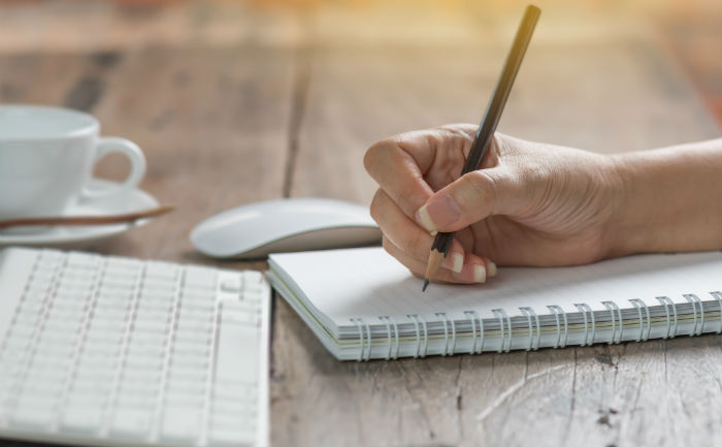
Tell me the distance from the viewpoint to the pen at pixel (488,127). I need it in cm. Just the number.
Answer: 70.6
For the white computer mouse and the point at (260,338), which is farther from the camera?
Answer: white computer mouse
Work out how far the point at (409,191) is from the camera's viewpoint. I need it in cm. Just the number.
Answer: 69.9
